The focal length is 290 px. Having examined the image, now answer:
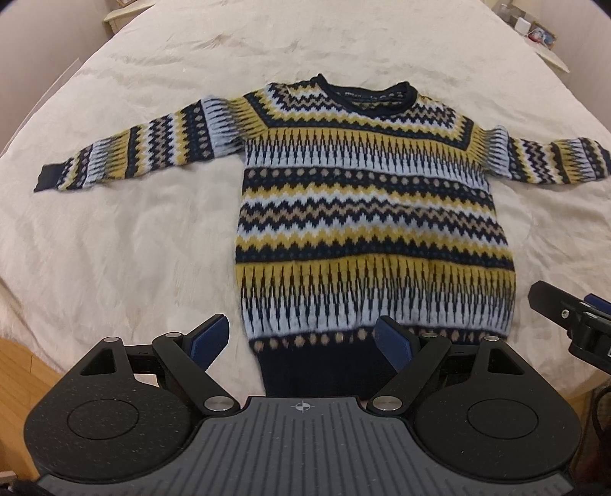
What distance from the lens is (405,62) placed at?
49.7 cm

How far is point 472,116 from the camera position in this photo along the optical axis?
446 millimetres

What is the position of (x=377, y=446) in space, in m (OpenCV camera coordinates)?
(0.015, 0.038, 0.049)

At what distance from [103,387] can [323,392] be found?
10.44 inches

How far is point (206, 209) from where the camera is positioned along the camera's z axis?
363 mm

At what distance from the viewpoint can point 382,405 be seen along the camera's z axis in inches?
2.45

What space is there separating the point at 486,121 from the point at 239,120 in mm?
472

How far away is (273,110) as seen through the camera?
1.372 ft

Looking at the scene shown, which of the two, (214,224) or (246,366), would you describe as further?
(214,224)

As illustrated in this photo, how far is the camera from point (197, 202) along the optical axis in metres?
0.37

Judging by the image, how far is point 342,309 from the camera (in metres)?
0.31

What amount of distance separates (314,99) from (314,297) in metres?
0.33

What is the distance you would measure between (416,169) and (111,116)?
0.57 meters

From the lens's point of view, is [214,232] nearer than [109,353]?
No

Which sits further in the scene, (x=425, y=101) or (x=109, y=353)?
(x=425, y=101)

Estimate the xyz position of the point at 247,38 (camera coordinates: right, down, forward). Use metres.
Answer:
(-0.127, -0.510, 0.505)

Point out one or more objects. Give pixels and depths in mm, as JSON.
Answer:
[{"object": "bed", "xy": [115, 248], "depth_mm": 333}]

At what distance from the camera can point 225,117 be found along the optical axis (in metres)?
0.40
